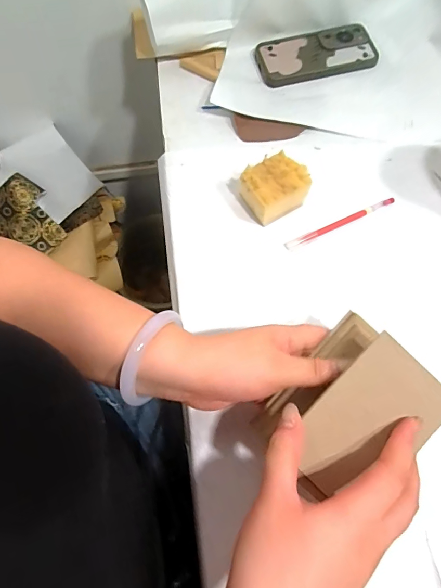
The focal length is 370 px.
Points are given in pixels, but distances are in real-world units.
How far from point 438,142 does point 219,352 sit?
41.1cm

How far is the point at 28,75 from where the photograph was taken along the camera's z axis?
611 millimetres

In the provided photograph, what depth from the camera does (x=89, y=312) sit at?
31.0 centimetres

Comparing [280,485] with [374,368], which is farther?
[374,368]

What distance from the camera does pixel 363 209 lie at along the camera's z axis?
44.6 centimetres

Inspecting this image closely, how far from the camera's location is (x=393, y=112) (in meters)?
0.50

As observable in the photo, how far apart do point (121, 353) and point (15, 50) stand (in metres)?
0.54

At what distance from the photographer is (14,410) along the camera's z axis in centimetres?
23.9

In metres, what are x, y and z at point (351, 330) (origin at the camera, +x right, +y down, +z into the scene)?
(0.112, 0.031, 0.322)

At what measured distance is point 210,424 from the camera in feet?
1.19

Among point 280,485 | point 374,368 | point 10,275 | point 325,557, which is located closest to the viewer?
point 325,557

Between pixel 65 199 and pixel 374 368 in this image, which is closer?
pixel 374 368

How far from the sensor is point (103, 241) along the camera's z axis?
81.1cm

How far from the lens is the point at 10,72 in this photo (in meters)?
0.60

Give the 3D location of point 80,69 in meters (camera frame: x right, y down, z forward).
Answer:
(-0.232, -0.371, 0.620)

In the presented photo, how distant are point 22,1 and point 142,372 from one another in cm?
49.2

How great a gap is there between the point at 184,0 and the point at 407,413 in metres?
0.57

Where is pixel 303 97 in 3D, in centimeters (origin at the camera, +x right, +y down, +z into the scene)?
(11.5, -27.1, 51.6)

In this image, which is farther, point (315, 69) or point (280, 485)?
point (315, 69)

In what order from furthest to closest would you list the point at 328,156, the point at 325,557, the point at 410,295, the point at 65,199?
the point at 65,199 > the point at 328,156 > the point at 410,295 > the point at 325,557

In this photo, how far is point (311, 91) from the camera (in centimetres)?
52.0

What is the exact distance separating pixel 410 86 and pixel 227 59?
25.8 cm

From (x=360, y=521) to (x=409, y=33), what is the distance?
2.059 ft
